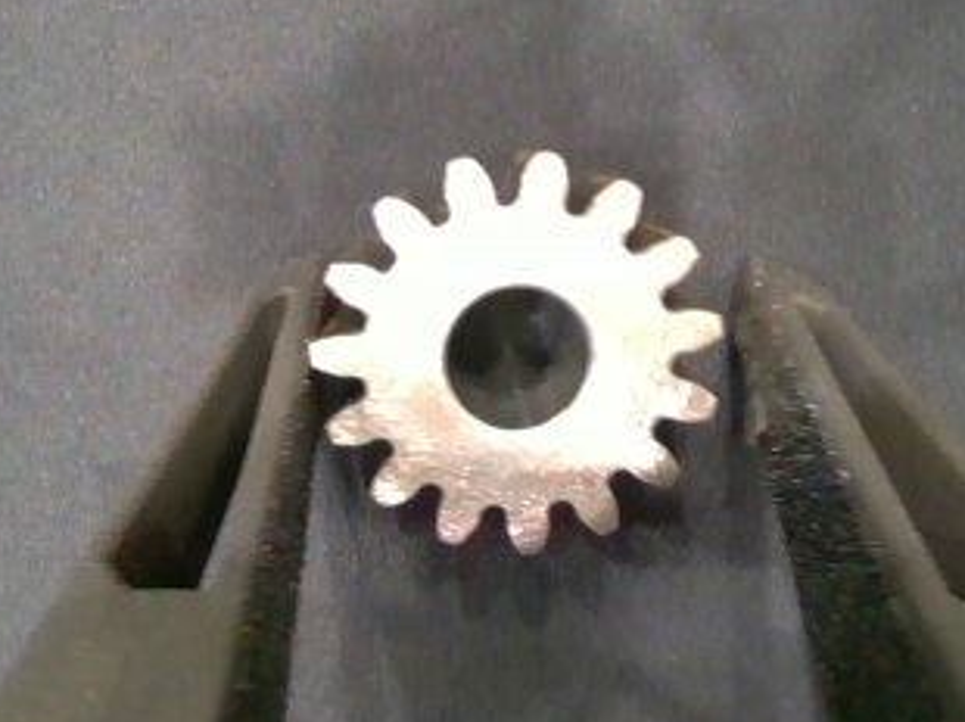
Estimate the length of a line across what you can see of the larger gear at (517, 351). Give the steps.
Actual size ≈ 3.8 cm
Endpoints: (467, 160), (557, 503)
Apparent size = sqrt((557 - 467)^2 + (503 - 160)^2) = 355 px
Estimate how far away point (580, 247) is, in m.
0.106
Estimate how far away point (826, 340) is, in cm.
10.7
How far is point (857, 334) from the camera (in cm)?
10.6
